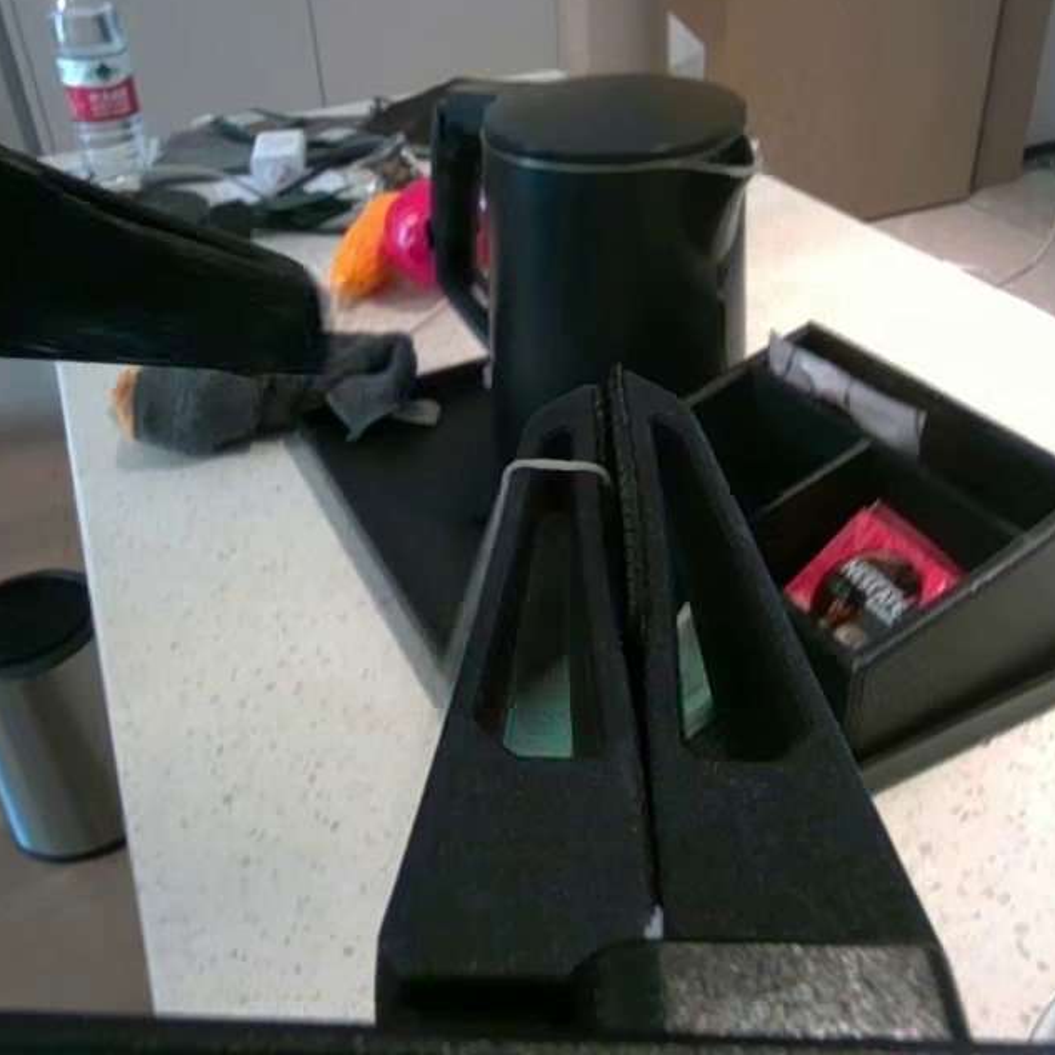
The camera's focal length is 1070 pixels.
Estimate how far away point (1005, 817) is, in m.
0.379
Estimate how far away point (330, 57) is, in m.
2.047
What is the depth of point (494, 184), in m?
0.477
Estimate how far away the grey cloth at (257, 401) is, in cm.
61.0
